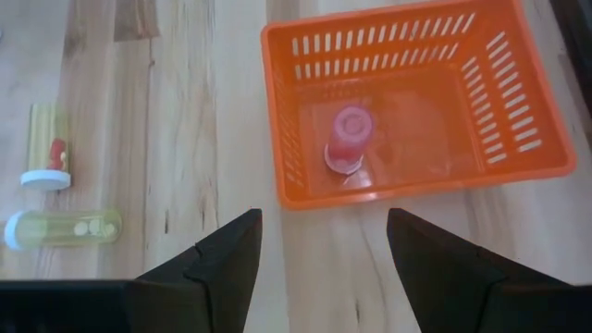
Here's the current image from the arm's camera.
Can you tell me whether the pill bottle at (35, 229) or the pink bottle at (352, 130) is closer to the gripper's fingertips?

The pink bottle

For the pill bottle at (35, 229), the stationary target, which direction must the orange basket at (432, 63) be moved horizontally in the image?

Left

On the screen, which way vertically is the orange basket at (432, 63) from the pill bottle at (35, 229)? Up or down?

Up

